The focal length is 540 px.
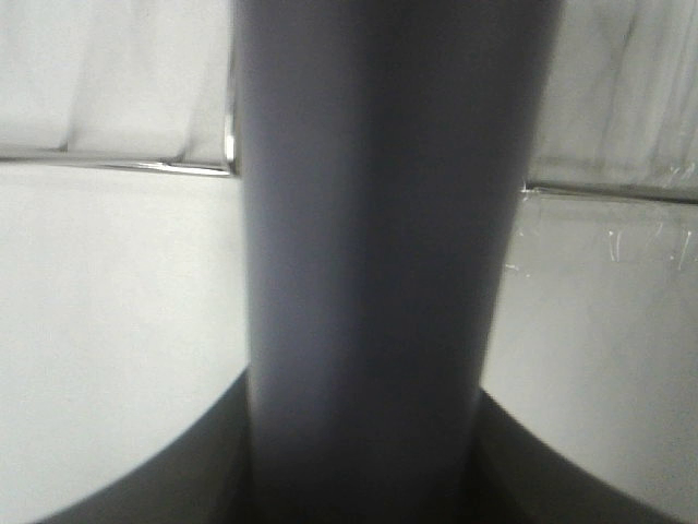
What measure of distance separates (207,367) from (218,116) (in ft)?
0.281

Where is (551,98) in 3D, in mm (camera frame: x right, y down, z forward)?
(63, -45, 172)

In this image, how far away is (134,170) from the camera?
0.176 m

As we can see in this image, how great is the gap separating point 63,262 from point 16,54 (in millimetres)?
66

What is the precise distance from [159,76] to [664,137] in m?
0.160

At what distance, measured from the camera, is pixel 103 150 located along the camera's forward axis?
17.5 cm

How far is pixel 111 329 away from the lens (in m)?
0.188

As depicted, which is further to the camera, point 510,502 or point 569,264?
point 569,264

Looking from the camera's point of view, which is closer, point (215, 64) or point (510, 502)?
point (510, 502)

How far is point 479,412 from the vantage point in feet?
0.288

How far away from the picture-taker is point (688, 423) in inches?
7.78

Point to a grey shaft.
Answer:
(371, 274)

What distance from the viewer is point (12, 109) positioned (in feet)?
0.563

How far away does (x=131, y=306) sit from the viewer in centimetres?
18.6

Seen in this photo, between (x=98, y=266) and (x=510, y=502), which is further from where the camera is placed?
(x=98, y=266)

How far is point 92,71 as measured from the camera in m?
0.170

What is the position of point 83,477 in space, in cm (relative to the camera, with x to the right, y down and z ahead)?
(-9.6, 8.5, 20.0)

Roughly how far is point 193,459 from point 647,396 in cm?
17.7
